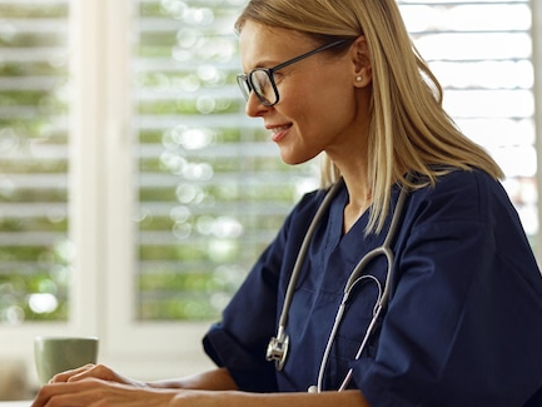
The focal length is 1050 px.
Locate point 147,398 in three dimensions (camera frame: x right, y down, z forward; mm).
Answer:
(-132, 208, 1112)

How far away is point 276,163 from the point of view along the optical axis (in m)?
3.07

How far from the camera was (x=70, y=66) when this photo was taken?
308 centimetres

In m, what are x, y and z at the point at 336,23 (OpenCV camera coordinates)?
(0.09, -0.25, 1.46)

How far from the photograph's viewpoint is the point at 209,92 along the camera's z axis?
3069mm

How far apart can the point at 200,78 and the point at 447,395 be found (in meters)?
2.09

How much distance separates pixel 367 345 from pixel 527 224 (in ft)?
6.09

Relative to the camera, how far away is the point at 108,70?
3.07m

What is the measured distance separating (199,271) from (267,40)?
5.41 feet

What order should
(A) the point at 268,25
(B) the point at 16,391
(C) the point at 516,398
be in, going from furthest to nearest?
(B) the point at 16,391 > (A) the point at 268,25 > (C) the point at 516,398

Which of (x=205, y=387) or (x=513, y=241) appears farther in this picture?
(x=205, y=387)

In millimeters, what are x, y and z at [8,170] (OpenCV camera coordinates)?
(-776, -96, 3068)

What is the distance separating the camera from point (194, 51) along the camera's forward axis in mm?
3073

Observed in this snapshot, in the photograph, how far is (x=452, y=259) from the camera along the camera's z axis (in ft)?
3.93

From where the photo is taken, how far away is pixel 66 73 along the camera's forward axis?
10.2 feet

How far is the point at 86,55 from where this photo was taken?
3.06 m

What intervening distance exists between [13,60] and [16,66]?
23 mm

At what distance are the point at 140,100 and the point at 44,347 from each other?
172 cm

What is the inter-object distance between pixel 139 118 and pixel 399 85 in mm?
1712

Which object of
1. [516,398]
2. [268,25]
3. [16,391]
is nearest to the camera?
[516,398]

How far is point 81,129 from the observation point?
10.0 feet

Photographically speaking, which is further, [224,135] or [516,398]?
[224,135]

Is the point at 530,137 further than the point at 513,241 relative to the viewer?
Yes
